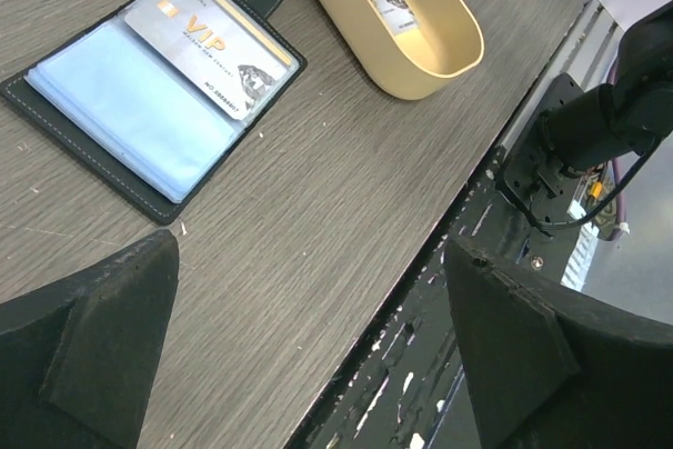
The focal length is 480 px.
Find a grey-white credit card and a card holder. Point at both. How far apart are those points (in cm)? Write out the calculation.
Grey-white credit card: pixel (184, 18), depth ≈ 28.5 cm
Card holder: pixel (112, 96), depth ≈ 24.8 cm
Difference across the image ≈ 6.0 cm
Depth difference = 28.5 - 24.8 = 3.7 cm
Total distance = sqrt(difference across the image^2 + depth difference^2) = sqrt(6.0^2 + 3.7^2) = 7.0 cm
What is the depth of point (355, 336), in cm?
27.9
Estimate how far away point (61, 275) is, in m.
0.217
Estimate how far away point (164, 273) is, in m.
0.136
